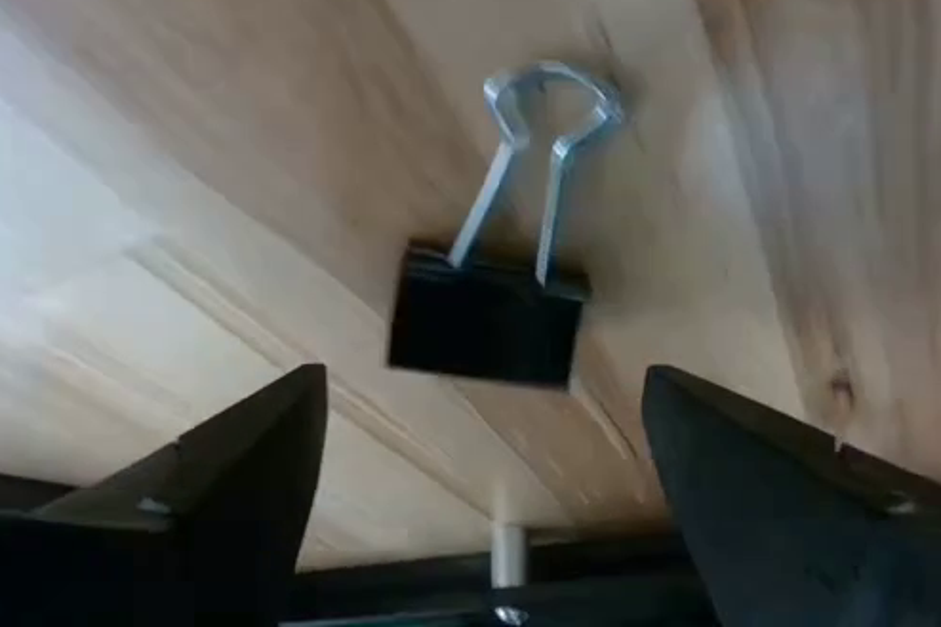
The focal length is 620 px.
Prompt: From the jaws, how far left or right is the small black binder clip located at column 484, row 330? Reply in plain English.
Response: Roughly 0.002 meters to the left for the small black binder clip located at column 484, row 330.

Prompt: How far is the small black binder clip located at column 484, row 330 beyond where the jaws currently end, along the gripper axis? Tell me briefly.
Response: Looks like 0.014 meters.

